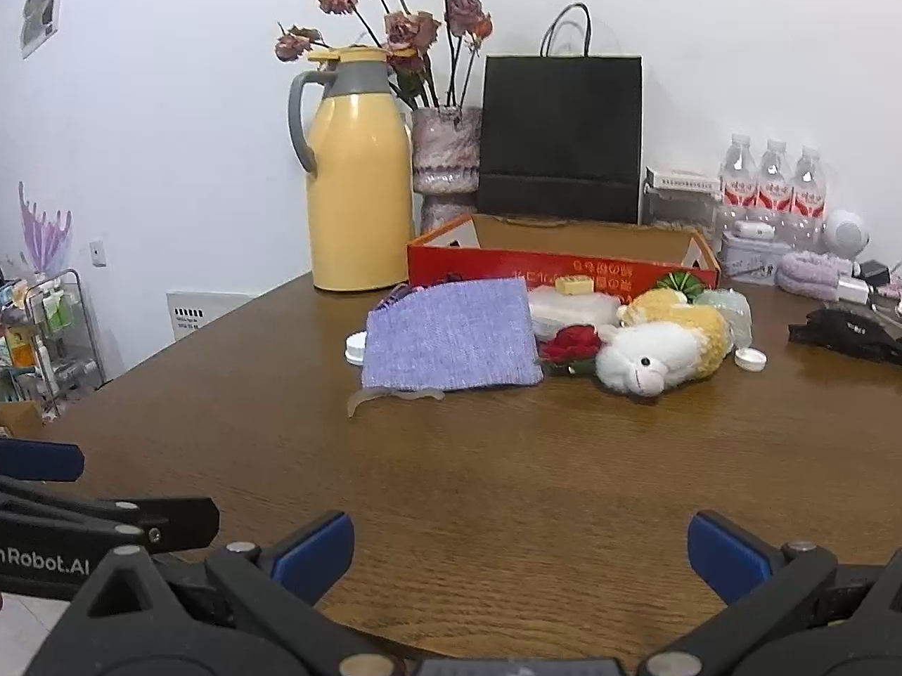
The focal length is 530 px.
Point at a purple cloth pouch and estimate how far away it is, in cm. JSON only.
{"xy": [455, 334], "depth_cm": 40.7}
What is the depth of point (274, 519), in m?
0.26
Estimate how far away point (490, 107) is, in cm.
72.8
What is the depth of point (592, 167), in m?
0.73
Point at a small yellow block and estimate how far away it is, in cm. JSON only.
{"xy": [569, 283], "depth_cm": 47.6}
